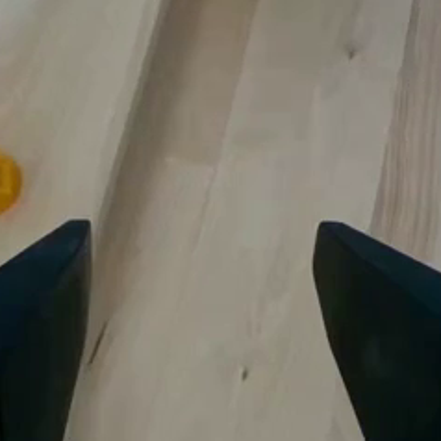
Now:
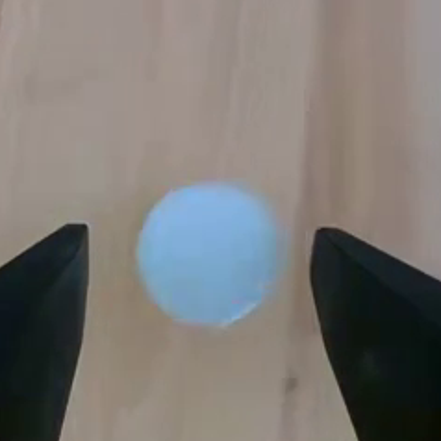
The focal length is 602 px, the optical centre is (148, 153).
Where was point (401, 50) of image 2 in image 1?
[439, 135]
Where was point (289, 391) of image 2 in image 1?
hidden
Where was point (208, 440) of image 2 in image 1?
[315, 321]
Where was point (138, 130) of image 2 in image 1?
[294, 163]
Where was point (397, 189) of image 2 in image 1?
[431, 205]
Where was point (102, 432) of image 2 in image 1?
[260, 309]
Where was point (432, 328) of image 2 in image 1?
on the gripper
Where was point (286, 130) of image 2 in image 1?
[372, 170]
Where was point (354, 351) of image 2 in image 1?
on the gripper
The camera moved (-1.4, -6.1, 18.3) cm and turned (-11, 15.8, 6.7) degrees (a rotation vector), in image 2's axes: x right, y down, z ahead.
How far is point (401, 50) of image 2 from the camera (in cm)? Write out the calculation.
Same point in image 1: (439, 135)
Lens distortion: small
With the camera's turn undone = (439, 135) rotated by (11, -15.8, -6.7) degrees = (249, 1)
Shift in x = 249 - 401 = -152 px
Pixels from centre = 249 - 148 = 101 px
Depth = (focal length × move right - pixels from centre × move ahead) / shift = (602 × (-1.4) - 101 × 18.3) / (-152) = (-842.8 - 1848.3) / (-152) = -2691.1 / (-152) = 17.7 cm
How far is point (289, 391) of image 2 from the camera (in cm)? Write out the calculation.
Same point in image 1: hidden, so can't triangulate
Depth by eye ≈ 17.2 cm
